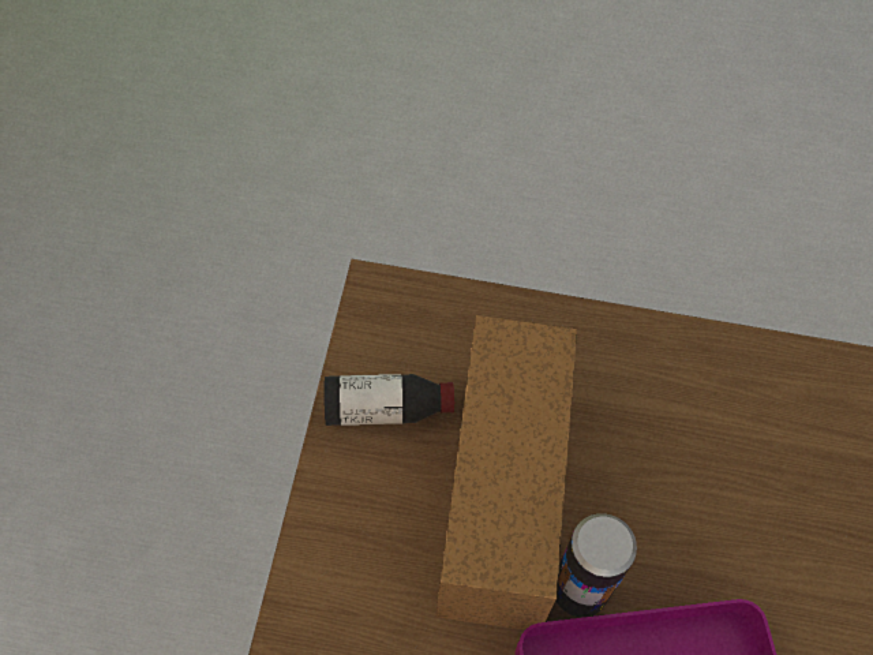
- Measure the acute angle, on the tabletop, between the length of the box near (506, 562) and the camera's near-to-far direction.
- 4°
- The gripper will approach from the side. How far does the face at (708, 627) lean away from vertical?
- 90°
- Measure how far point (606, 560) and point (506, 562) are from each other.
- 8.2 centimetres
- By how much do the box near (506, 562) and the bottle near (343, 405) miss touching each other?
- 0.9 centimetres
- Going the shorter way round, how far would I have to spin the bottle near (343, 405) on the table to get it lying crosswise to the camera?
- 3°
